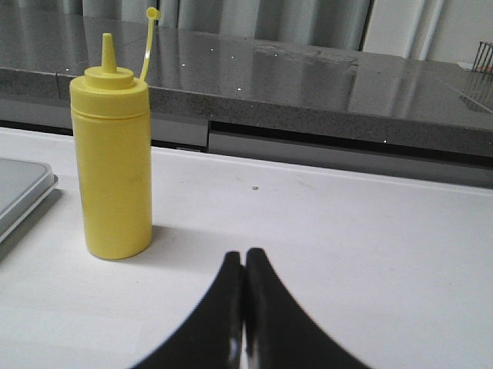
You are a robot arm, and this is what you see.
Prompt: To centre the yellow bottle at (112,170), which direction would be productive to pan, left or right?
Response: left

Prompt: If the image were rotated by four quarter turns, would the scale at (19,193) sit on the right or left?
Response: left

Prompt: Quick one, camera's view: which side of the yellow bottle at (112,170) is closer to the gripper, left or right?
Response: right

